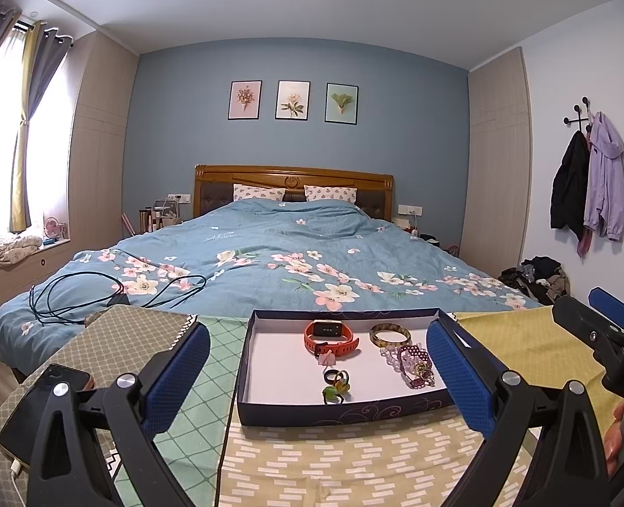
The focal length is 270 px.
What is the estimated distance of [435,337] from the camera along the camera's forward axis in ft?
0.308

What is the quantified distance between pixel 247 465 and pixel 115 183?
2.945 m

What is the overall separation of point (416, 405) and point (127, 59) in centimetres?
336.1

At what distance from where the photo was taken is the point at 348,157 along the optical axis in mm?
2337

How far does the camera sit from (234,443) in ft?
0.598

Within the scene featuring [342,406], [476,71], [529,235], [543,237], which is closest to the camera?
[342,406]

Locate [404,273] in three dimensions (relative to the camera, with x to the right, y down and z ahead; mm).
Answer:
(359, 77, 1012)

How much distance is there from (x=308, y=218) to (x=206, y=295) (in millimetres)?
1405

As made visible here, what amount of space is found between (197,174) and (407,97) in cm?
213.4

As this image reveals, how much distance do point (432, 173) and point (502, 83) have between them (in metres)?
1.205

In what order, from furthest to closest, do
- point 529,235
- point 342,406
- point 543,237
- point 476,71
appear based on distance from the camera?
point 476,71 > point 529,235 > point 543,237 > point 342,406

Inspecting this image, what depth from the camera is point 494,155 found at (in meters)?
1.940

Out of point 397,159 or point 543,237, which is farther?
point 397,159

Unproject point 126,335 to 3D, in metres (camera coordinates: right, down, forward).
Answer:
(-0.262, 0.117, 0.304)

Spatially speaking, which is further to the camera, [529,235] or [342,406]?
[529,235]

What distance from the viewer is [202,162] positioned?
2.296 metres

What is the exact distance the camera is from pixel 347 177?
2.301 m

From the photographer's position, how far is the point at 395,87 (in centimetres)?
217.9

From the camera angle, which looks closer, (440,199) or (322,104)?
(322,104)

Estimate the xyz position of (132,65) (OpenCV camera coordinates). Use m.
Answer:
(-1.954, -1.989, 1.878)

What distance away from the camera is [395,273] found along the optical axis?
39.71 inches

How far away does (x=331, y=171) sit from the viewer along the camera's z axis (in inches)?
90.93

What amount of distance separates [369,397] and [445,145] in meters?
2.722
